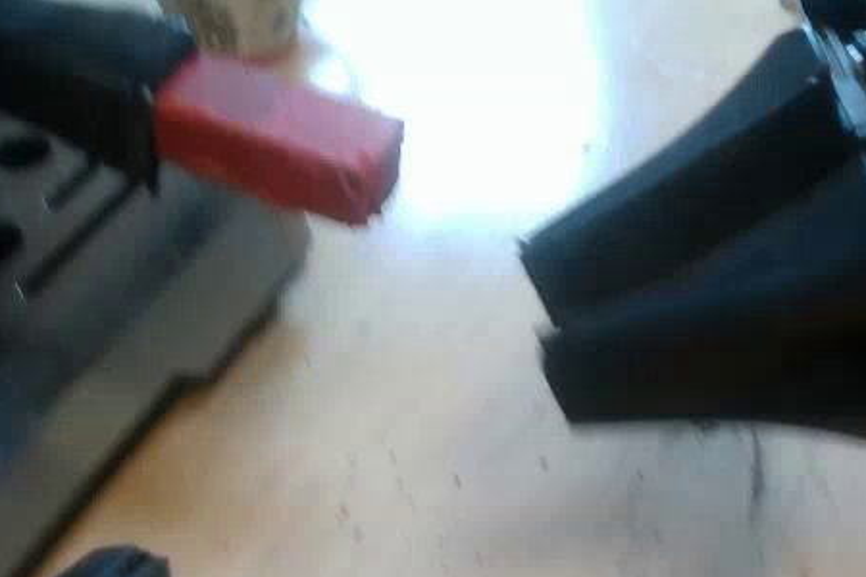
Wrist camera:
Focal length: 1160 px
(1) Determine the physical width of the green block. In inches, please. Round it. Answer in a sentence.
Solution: This photo doesn't show any green block.
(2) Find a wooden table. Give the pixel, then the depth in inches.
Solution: [466, 495], 14in
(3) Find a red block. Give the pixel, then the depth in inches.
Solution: [276, 147], 9in
